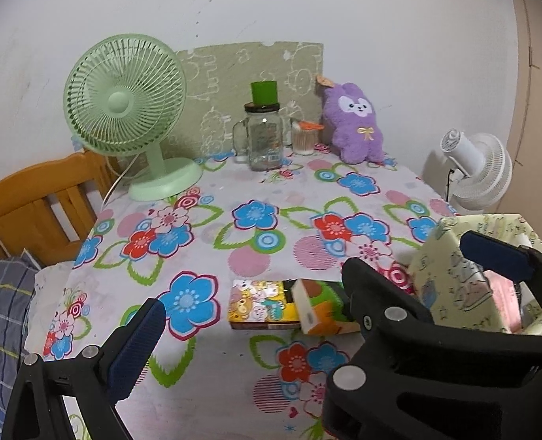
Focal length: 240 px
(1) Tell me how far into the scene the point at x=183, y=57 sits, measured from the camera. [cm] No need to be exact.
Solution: Roughly 44 centimetres from the viewpoint.
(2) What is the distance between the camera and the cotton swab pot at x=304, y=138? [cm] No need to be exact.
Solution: It's about 54 centimetres away.
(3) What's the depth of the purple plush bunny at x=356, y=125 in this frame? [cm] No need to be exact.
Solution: That's 50 centimetres.
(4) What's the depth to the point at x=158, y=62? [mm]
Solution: About 278 millimetres.
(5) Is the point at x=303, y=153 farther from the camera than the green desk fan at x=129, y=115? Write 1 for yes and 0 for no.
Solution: 1
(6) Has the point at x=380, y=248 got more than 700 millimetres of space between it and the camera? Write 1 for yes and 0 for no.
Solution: 0
